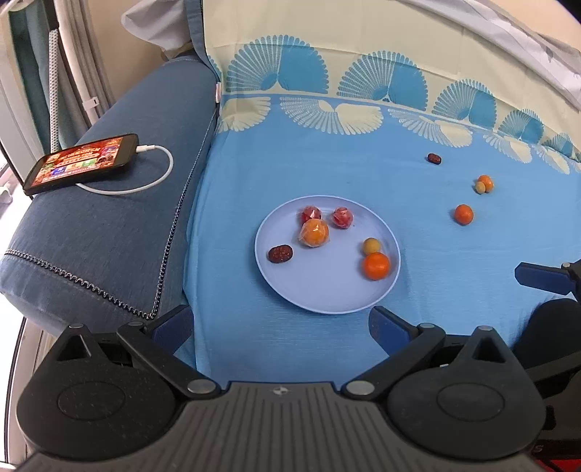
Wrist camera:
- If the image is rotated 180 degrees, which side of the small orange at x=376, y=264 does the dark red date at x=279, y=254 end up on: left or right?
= right
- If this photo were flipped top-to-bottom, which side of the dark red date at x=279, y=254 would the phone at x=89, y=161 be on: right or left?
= left
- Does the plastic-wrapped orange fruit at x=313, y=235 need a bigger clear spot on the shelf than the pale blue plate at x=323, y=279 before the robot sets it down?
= no
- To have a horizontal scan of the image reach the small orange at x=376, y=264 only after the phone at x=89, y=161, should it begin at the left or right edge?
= left
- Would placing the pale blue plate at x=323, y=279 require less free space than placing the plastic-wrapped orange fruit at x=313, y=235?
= no
